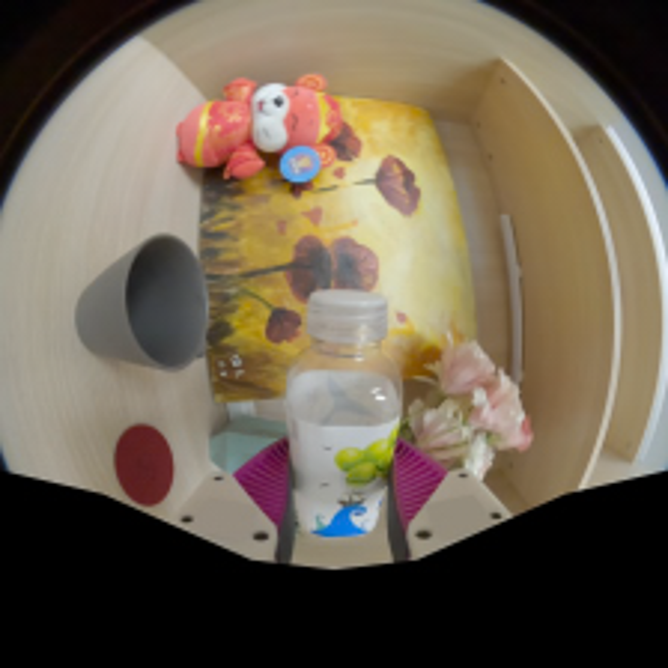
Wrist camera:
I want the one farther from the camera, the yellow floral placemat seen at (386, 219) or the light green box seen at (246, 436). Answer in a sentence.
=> Of the yellow floral placemat seen at (386, 219) and the light green box seen at (246, 436), the more remote from the camera is the yellow floral placemat.
